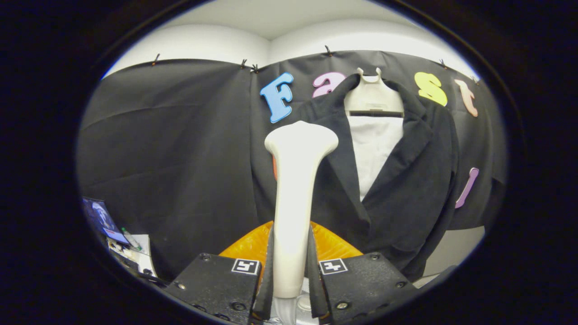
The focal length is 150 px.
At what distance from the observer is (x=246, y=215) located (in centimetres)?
94.6

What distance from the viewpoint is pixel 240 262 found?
6.0cm

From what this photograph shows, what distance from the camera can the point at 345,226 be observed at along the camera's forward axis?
0.927 feet

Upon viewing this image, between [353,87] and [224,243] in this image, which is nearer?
[353,87]

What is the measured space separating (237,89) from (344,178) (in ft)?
3.17

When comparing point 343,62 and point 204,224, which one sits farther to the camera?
point 204,224

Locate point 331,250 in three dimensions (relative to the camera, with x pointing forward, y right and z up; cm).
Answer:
(8.3, 2.7, -7.0)

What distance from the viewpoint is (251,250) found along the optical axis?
8.2cm

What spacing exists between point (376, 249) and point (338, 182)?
0.21 m

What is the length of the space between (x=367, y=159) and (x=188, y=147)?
0.81 meters

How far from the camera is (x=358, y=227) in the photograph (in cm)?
26.4

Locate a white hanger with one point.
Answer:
(374, 92)

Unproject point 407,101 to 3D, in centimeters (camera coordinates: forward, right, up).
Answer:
(19.6, 23.2, 14.7)

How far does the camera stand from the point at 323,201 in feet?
1.03

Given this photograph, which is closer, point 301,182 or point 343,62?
point 301,182

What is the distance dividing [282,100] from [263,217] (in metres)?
0.95

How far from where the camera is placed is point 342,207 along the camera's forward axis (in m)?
0.29

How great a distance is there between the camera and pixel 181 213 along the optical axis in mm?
617
